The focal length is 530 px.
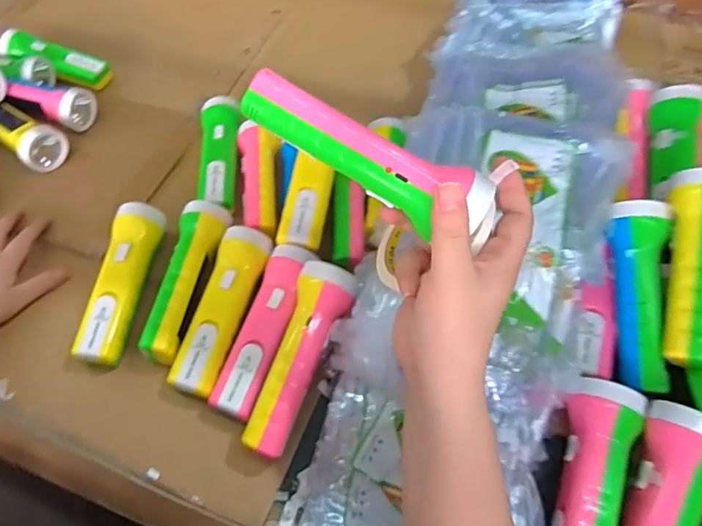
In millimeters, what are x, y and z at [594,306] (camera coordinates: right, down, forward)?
(218, 37, 525)

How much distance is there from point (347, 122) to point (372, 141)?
1.9 centimetres

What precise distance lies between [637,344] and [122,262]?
471 millimetres

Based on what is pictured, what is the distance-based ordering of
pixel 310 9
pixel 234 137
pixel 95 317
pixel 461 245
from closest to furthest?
1. pixel 461 245
2. pixel 95 317
3. pixel 234 137
4. pixel 310 9

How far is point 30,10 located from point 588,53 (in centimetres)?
88.3

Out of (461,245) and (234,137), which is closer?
(461,245)

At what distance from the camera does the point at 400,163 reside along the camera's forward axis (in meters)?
0.323

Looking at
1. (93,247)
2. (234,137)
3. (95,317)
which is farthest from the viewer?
(234,137)

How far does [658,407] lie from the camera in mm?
446

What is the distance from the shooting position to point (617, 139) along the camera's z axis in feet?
1.605

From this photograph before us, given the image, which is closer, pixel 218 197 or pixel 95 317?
pixel 95 317

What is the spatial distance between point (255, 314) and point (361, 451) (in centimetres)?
15.0

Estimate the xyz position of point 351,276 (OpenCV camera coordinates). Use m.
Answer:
(-0.002, 0.011, 0.470)

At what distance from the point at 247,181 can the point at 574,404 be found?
38.2cm

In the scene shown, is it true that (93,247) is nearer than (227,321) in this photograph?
No

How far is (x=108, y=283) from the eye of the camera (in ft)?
1.608

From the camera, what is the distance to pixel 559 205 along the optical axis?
18.18 inches

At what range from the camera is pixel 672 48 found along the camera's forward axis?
0.907m

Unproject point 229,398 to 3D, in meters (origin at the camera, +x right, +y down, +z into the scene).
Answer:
(-0.105, 0.116, 0.450)

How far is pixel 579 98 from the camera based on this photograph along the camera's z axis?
532mm

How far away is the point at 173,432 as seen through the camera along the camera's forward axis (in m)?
0.461

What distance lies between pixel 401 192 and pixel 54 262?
410 mm

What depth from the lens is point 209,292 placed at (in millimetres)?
495
